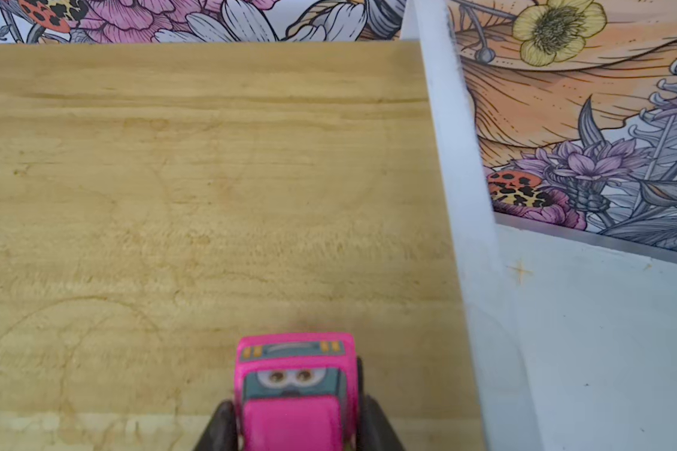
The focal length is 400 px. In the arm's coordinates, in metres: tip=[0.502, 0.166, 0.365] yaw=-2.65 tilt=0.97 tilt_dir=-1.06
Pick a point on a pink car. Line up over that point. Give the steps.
Pink car: pixel (296, 371)
Spot straight below the gripper: (292, 421)
Offset right in the image ≈ 0.001 m
Offset up in the image ≈ 0.008 m
Image right, in the arm's axes = (cos(yaw), sin(yaw)) = (cos(-2.65), sin(-2.65)) = (-0.882, -0.472)
Image up, in the arm's axes = (-sin(yaw), cos(yaw)) = (0.472, -0.882)
Move = offset right * image right + offset up * image up = 0.001 * (-0.882, -0.472) + 0.008 * (0.472, -0.882) = (0.003, -0.008) m
New position = tip + move = (0.502, 0.166) + (0.003, -0.008) = (0.505, 0.158) m
Length of the move = sqrt(0.003^2 + (-0.008)^2) = 0.009 m
Lined up to begin with (within 0.02 m)? 0.009 < 0.02, so yes
